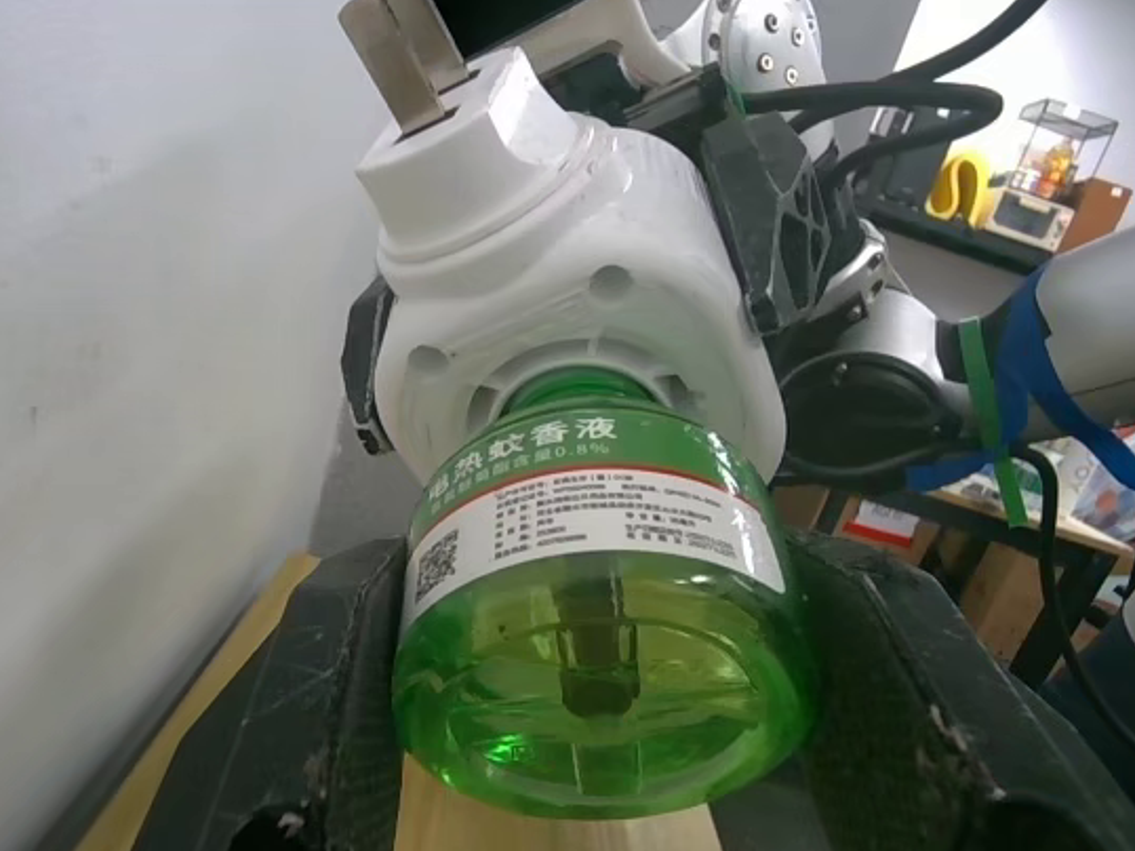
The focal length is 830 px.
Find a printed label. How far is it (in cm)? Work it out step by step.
Position in the image: (575, 510)
Opposite edges: (414, 553), (764, 522)
Size in pixels = sqrt((764 - 414)**2 + (553 - 522)**2) = 351 px
Real size ~ 3.4 cm
Depth = focal length * real size / size in pixels = 830 * 3.4 / 351 = 8.0 cm
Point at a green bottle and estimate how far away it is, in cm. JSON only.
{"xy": [603, 660], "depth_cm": 7.5}
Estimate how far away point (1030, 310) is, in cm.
26.7
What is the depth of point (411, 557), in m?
0.084
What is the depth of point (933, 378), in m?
0.264
